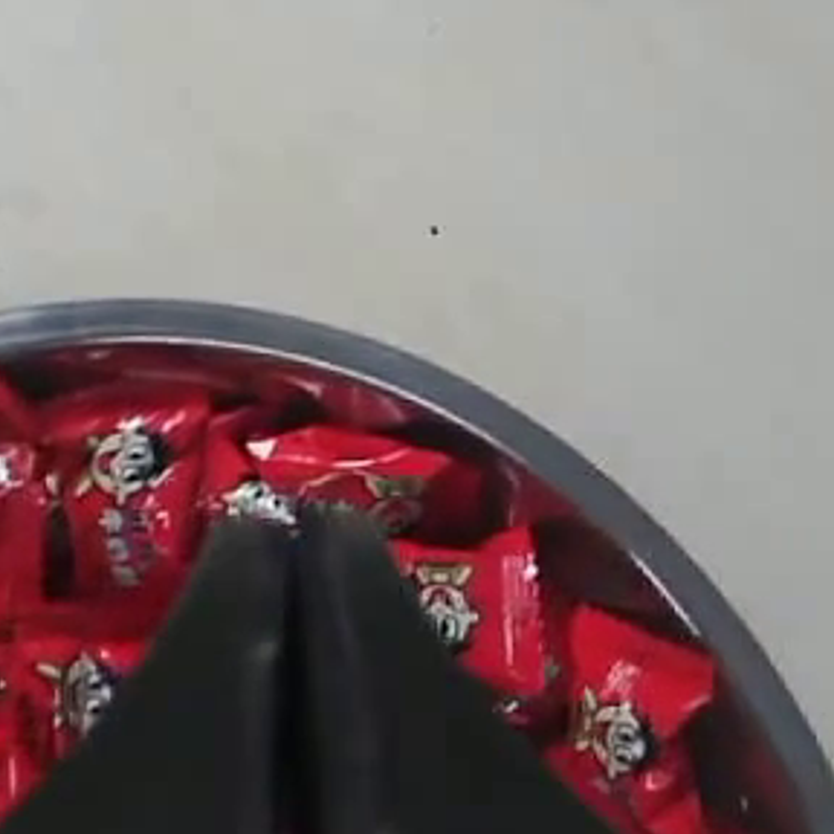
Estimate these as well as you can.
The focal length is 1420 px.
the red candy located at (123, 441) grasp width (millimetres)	21
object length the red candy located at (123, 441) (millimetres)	32
